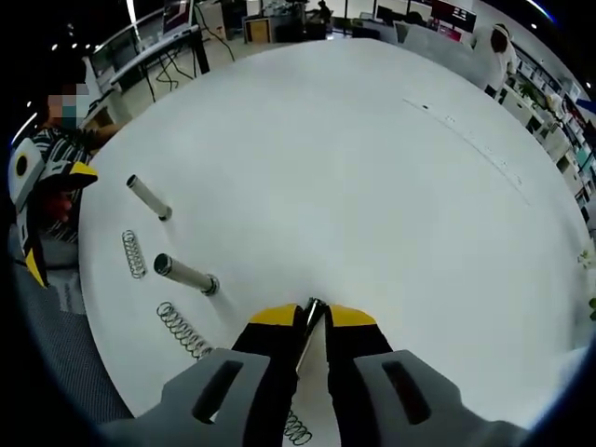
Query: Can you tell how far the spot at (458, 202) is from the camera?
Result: 6.5 inches
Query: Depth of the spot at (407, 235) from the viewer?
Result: 5.9 inches
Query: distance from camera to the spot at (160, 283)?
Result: 5.2 inches
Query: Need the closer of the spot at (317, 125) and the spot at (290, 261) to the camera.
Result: the spot at (290, 261)
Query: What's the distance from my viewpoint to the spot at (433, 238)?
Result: 5.8 inches
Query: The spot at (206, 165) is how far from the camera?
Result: 7.6 inches
